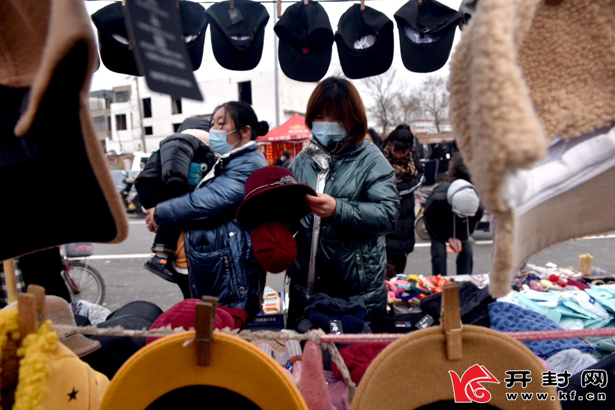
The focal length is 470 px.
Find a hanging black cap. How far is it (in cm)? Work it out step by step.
Position in the image: (365, 42)
Opposite edges: (359, 4), (366, 76)
Size in the image = sqrt((366 - 359)^2 + (76 - 4)^2) = 72 px
Actual size ≈ 23.6 cm
Distance from the camera = focal length * actual size / size in the image = 470 * 23.6 / 72 = 154.1 cm
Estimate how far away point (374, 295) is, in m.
1.279
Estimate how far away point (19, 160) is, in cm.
58.3
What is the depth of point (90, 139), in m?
0.554
